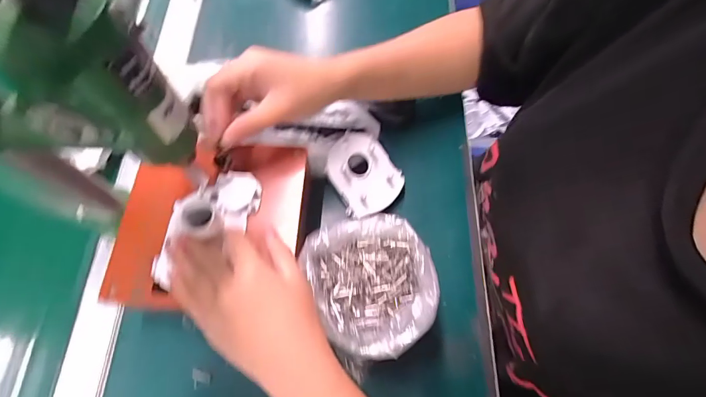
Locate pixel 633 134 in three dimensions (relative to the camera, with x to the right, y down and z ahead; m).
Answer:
(0.166, -0.038, 0.222)

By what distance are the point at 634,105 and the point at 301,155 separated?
25.2 centimetres

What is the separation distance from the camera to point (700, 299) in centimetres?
18.9

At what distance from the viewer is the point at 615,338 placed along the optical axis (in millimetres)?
208

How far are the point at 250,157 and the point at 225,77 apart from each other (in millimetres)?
80

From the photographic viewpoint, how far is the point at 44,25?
0.15m

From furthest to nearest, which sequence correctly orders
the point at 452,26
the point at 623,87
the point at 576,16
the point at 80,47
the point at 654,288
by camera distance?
the point at 452,26 → the point at 576,16 → the point at 623,87 → the point at 654,288 → the point at 80,47

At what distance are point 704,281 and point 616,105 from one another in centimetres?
10.8

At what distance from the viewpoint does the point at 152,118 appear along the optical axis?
7.76 inches

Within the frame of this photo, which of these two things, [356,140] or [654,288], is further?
[356,140]

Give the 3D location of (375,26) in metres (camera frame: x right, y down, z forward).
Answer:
(0.034, -0.263, 0.575)

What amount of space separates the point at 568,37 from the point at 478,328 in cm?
25.9

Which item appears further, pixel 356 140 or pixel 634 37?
pixel 356 140

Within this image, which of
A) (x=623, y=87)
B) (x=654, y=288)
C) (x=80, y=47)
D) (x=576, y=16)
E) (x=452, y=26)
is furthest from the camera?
(x=452, y=26)

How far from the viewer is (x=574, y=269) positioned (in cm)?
23.2

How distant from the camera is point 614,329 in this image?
0.688 feet

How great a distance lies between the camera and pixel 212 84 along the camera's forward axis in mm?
286

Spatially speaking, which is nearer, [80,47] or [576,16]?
[80,47]

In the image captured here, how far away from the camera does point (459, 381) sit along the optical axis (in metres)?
0.33

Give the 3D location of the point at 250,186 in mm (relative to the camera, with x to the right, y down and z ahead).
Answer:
(-90, -10, 328)

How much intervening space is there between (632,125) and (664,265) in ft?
0.27

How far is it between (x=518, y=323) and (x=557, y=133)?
0.432 feet

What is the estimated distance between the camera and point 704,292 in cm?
18.9
